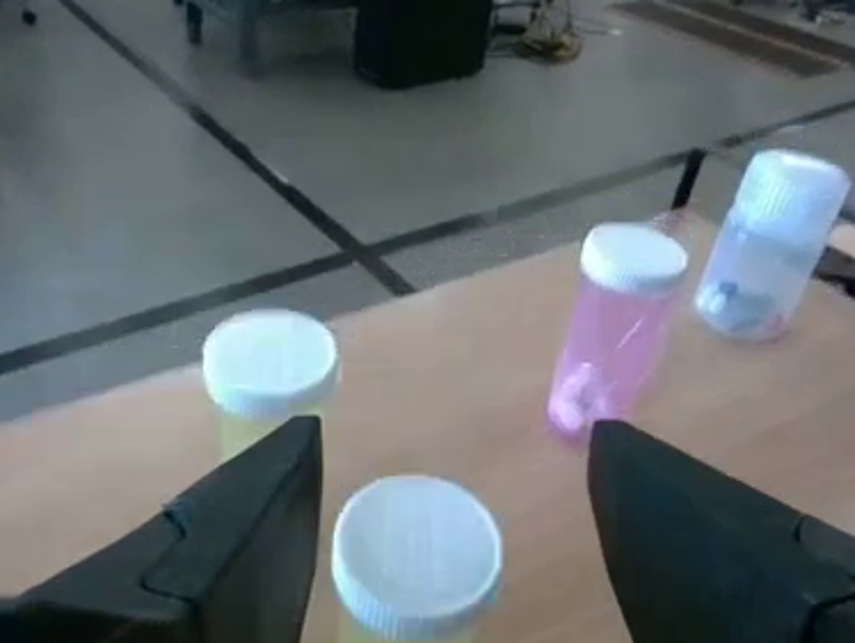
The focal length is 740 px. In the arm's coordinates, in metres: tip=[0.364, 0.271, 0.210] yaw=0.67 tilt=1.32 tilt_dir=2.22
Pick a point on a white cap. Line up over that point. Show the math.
White cap: pixel (414, 545)
Where the gripper would land: (457, 524)
Gap right in the picture ~ -0.007 m
Gap up in the picture ~ -0.004 m
Picture right, in the arm's axes = (cos(yaw), sin(yaw)) = (cos(0.67), sin(0.67)) = (0.784, 0.621)
Picture up, in the arm's axes = (-sin(yaw), cos(yaw)) = (-0.621, 0.784)
Move = gap right * picture right + gap up * picture up = -0.007 * (0.784, 0.621) + (-0.004) * (-0.621, 0.784) = (-0.003, -0.007) m
Target = tip + move = (0.364, 0.271) + (-0.003, -0.007) = (0.361, 0.264) m
Distance to move = sqrt((-0.003)**2 + (-0.007)**2) = 0.008 m
Lined up before the move (within 0.02 m)? 0.008 < 0.02, so yes
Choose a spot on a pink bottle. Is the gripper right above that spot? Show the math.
Pink bottle: pixel (634, 259)
Where the gripper would land: (457, 524)
Gap right in the picture ~ 0.053 m
Gap up in the picture ~ 0.092 m
Picture right, in the arm's axes = (cos(yaw), sin(yaw)) = (cos(0.67), sin(0.67)) = (0.784, 0.621)
Picture up, in the arm's axes = (-sin(yaw), cos(yaw)) = (-0.621, 0.784)
Move = gap right * picture right + gap up * picture up = 0.053 * (0.784, 0.621) + 0.092 * (-0.621, 0.784) = (-0.016, 0.105) m
Target = tip + move = (0.364, 0.271) + (-0.016, 0.105) = (0.348, 0.376) m
Distance to move = sqrt((-0.016)**2 + 0.105**2) = 0.106 m
Lined up (within 0.02 m)? 0.106 >= 0.02, so no
